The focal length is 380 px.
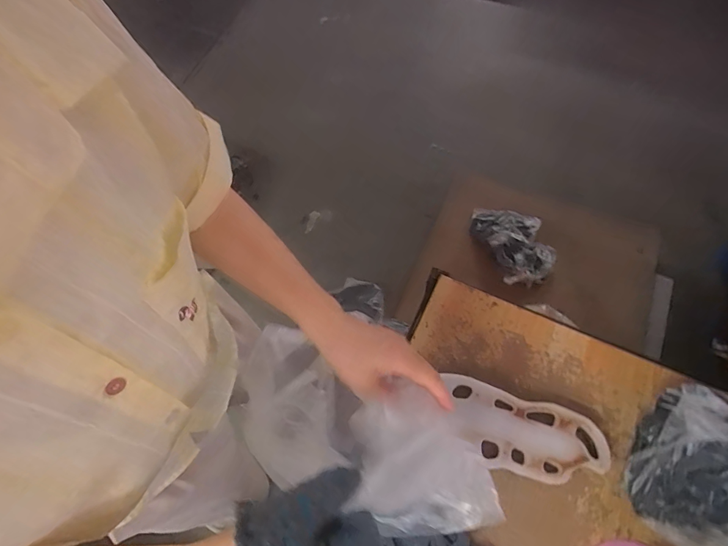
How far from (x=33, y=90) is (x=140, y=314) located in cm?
12.9

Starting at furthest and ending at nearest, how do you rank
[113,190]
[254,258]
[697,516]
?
[697,516], [254,258], [113,190]

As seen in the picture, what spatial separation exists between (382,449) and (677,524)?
37.5 cm

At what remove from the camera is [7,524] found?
186 mm

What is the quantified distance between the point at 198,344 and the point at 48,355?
123 millimetres

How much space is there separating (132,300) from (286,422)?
0.753 ft

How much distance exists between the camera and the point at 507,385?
0.51 m

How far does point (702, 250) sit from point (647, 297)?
0.29 m

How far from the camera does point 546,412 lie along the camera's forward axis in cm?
49.2

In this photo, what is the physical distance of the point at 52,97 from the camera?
0.16m

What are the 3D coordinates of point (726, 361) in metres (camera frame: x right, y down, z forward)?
(0.957, 0.233, 1.010)

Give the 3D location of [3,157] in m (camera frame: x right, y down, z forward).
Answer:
(-0.142, -0.046, 0.151)

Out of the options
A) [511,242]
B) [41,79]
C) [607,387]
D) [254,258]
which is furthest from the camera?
[511,242]

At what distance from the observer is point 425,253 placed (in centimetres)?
156.2

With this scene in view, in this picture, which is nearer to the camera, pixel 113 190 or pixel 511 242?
pixel 113 190

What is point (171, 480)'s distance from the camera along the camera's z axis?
1.485 feet

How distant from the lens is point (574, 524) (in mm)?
462

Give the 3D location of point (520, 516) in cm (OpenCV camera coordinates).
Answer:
(19.4, 30.1, 47.3)

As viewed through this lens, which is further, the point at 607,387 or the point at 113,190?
the point at 607,387

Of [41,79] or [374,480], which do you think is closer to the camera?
[41,79]

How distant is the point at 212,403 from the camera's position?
1.529 ft

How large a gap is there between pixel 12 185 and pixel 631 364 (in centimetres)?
65.3

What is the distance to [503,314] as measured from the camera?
56.9cm
